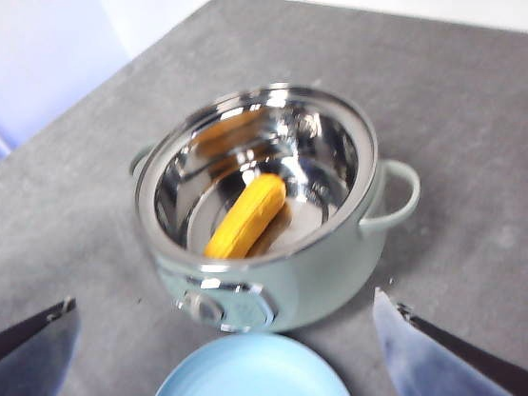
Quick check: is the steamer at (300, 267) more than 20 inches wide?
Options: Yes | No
No
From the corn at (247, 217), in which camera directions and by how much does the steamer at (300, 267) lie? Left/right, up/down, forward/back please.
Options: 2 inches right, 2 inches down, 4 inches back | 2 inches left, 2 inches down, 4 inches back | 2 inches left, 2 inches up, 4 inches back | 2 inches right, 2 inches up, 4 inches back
2 inches right, 2 inches down, 4 inches back
